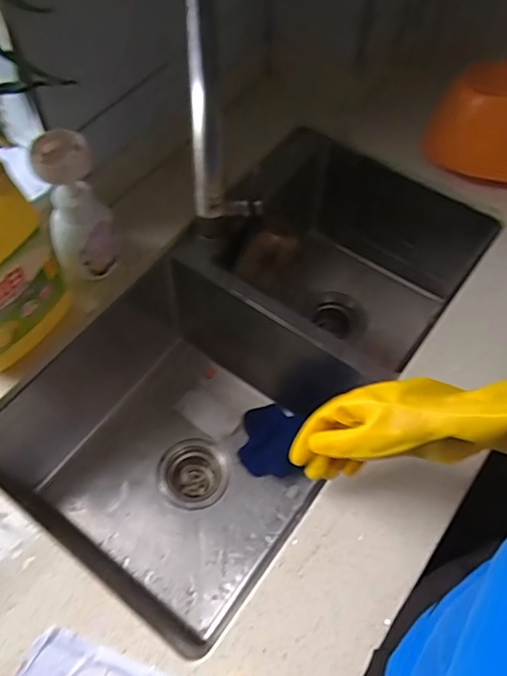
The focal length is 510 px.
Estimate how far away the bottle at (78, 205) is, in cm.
58.9
